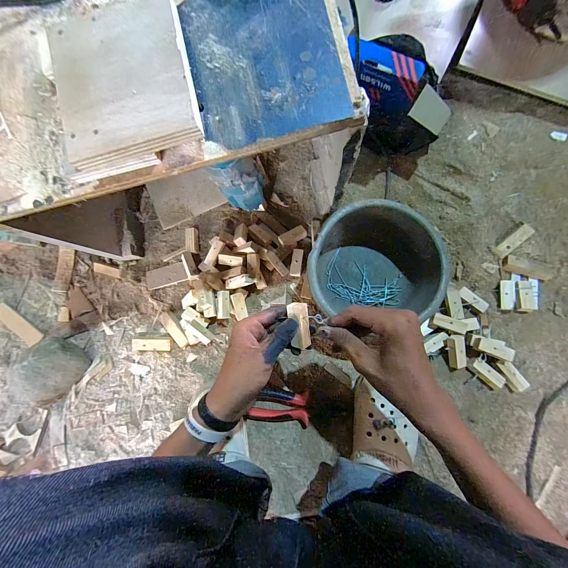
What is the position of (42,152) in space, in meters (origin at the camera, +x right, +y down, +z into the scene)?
(-0.271, -0.148, 0.286)

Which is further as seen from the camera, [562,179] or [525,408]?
[562,179]

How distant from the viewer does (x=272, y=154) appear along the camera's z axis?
21.39 inches

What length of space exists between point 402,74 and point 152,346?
614 millimetres

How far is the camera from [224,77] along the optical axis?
26.9 centimetres

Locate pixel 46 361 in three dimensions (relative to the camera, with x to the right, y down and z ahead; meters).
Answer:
(-0.438, 0.143, 0.469)

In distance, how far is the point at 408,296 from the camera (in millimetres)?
450

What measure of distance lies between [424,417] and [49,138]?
1.611 feet

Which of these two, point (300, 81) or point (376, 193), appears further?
point (376, 193)

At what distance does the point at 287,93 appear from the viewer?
26.0cm

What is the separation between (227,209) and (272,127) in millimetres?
296

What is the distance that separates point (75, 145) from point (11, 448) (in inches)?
25.58

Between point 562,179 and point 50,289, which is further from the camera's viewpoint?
point 50,289

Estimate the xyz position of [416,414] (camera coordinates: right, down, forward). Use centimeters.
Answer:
(12.7, 12.5, 24.4)

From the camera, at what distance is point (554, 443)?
40.8 cm

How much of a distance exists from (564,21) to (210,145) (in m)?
0.657

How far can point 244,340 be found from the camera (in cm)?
29.4

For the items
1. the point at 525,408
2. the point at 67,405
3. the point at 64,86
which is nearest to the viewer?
the point at 64,86

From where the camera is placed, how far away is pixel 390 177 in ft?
1.638

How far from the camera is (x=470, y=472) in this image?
0.238 m

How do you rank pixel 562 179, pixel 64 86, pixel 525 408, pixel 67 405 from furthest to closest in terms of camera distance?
pixel 67 405 > pixel 562 179 > pixel 525 408 > pixel 64 86

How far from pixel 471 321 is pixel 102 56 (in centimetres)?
61.3

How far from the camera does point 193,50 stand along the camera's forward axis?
0.273 meters
